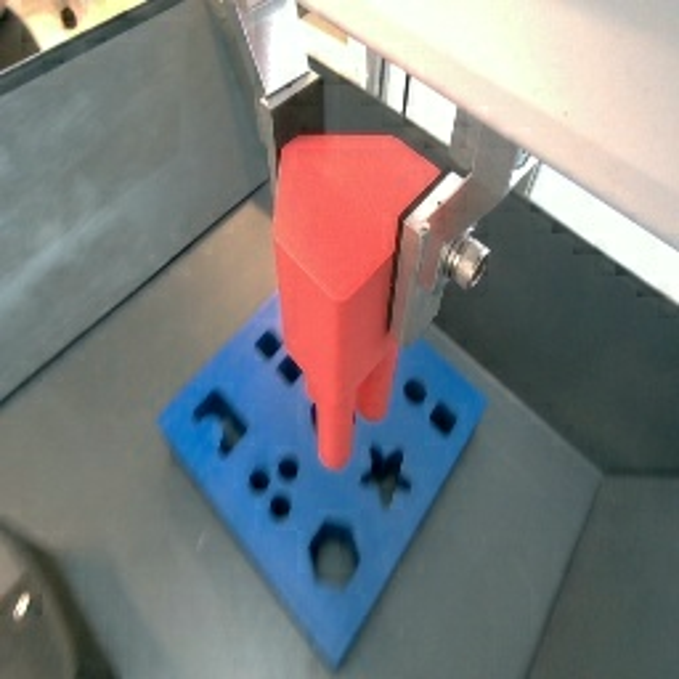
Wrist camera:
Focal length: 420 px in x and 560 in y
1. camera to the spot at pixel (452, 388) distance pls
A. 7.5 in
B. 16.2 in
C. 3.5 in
B
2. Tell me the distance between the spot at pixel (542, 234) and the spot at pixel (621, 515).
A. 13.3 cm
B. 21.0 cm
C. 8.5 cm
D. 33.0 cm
B
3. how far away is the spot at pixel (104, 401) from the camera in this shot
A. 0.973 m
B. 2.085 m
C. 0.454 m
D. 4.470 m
C
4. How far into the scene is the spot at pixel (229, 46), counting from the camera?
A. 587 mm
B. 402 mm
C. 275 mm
A
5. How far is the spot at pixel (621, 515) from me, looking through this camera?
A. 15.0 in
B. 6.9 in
A
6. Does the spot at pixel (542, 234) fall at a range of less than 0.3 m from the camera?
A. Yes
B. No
B
